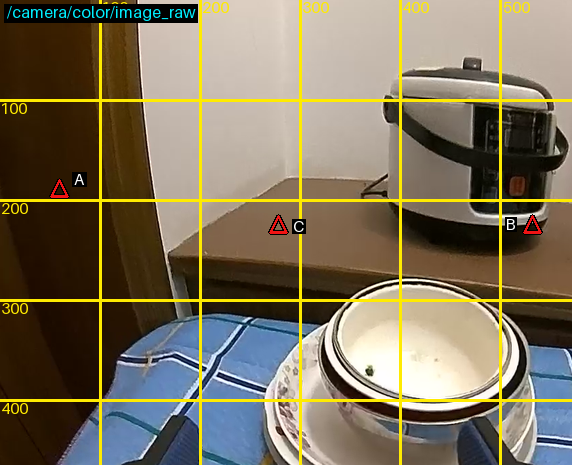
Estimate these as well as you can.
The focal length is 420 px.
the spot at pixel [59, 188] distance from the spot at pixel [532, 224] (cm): 53.1
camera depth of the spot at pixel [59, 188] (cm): 41.4
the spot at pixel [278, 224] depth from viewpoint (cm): 56.1
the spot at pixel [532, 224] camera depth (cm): 41.9
